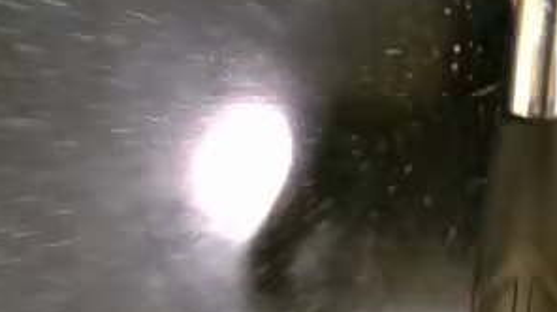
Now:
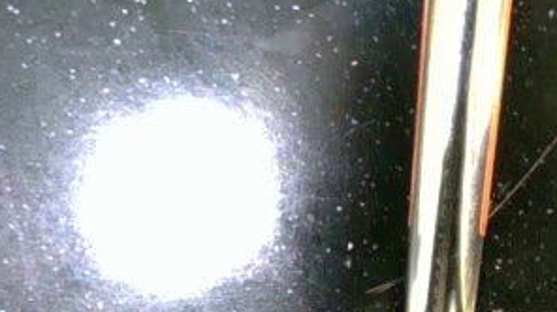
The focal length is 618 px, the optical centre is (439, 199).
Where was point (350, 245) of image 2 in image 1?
[457, 47]
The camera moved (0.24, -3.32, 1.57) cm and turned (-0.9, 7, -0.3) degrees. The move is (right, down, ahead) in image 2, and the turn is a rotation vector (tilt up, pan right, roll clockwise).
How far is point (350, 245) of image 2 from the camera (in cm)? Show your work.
Match in image 1: (457, 47)
Lens distortion: small
Without the rotation = (457, 47) rotated by (0.9, -7, 0.3) degrees = (382, 36)
Shift in y = 36 - 245 = -209 px
Pixels from centre = 36 - 199 = -163 px
Depth = (focal length × move down - pixels from centre × move ahead) / shift = (618 × (-3.32) - (-163) × 1.57) / (-209) = (-2051.76 - (-255.91)) / (-209) = -1795.85 / (-209) = 8.6 cm
